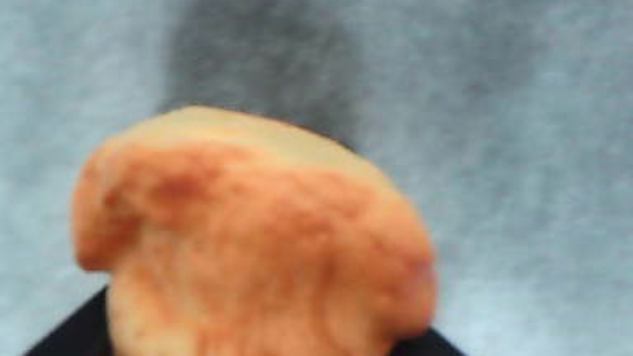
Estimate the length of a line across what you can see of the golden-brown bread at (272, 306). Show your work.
Real span ≈ 3.9 cm
Edge pixels: (107, 306), (434, 306)
Apparent span = 434 - 107 = 327 px
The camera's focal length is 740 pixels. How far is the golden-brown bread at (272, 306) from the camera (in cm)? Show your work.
Depth = focal length × real span / apparent span = 740 × 3.9 / 327 = 8.8 cm
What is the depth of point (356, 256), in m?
0.085
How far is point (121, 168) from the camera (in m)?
0.091
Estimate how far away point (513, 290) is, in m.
0.127
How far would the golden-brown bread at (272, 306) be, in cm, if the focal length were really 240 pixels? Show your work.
Depth = focal length × real span / apparent span = 240 × 3.9 / 327 = 2.9 cm
